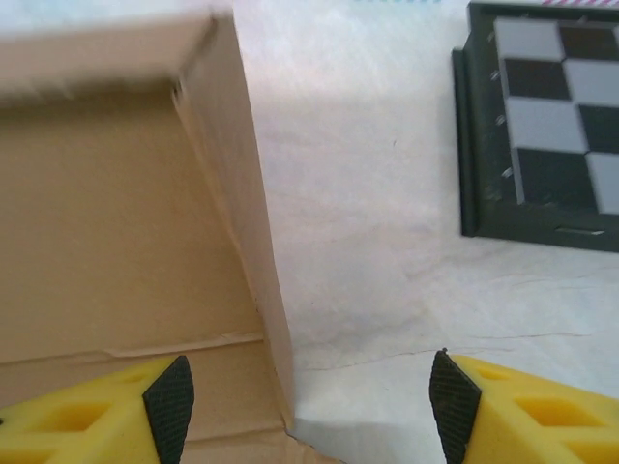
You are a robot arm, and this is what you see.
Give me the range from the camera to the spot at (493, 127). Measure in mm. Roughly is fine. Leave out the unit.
223
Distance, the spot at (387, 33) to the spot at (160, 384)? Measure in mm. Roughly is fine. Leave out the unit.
348
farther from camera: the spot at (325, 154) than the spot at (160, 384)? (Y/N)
Y.
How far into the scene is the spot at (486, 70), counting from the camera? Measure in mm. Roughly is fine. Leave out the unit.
248
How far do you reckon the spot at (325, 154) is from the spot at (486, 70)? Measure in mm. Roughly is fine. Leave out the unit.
118
